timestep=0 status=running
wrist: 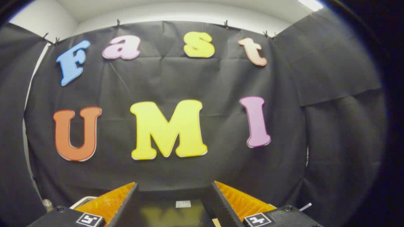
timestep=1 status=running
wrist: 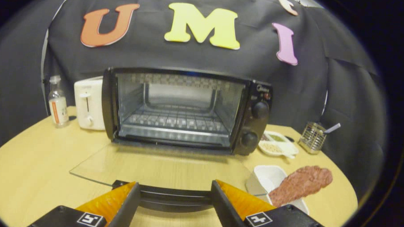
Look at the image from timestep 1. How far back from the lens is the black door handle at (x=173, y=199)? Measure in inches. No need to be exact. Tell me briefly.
Approximately 5 inches.
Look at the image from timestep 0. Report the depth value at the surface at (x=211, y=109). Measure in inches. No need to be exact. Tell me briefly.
Maybe 28 inches.
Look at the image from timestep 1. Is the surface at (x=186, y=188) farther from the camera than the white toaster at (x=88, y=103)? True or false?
false
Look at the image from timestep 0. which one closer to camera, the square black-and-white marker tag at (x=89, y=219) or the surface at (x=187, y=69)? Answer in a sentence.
The closer one is the square black-and-white marker tag at (x=89, y=219).
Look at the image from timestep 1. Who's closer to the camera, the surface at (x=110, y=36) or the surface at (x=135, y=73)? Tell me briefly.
Looks like the surface at (x=135, y=73).
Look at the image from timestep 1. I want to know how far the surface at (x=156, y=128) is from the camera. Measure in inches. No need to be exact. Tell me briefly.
Approximately 12 inches.
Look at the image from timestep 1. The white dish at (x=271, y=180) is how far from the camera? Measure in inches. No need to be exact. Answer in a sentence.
I'd say 9 inches.
